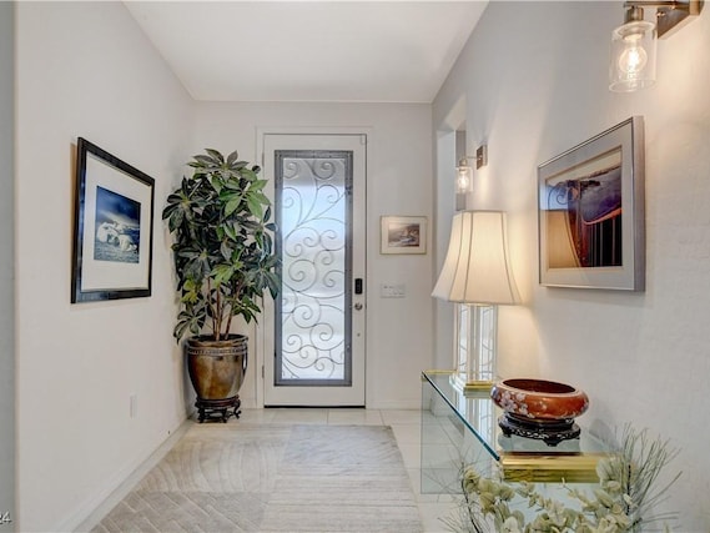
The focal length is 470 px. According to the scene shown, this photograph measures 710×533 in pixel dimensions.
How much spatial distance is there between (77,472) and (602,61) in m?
2.62

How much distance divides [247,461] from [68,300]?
4.85 ft

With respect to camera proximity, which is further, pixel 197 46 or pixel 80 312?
pixel 197 46

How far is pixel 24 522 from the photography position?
5.69 ft

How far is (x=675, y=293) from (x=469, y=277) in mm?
964

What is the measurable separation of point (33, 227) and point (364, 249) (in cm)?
264

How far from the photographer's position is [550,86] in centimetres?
183

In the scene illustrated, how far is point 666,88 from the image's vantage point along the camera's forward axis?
117 centimetres

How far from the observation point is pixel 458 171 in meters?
2.91

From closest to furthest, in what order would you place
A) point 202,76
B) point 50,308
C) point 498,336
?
point 50,308, point 498,336, point 202,76

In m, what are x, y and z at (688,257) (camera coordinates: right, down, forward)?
(0.75, -0.02, 1.09)

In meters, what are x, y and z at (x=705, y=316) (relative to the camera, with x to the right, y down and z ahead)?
(0.75, 0.11, 1.03)

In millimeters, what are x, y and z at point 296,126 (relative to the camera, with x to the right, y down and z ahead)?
(-504, -1196, 4024)

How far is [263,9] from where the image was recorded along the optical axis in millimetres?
2607

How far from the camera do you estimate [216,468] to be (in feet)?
9.02

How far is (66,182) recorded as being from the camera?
199cm

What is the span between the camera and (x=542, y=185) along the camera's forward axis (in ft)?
6.07

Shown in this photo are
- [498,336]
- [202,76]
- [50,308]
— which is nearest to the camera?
[50,308]

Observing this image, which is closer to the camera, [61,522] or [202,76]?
[61,522]

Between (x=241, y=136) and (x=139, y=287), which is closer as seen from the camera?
(x=139, y=287)

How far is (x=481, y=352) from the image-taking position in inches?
104

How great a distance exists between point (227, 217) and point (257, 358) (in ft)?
4.22

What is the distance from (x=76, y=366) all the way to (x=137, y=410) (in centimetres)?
81
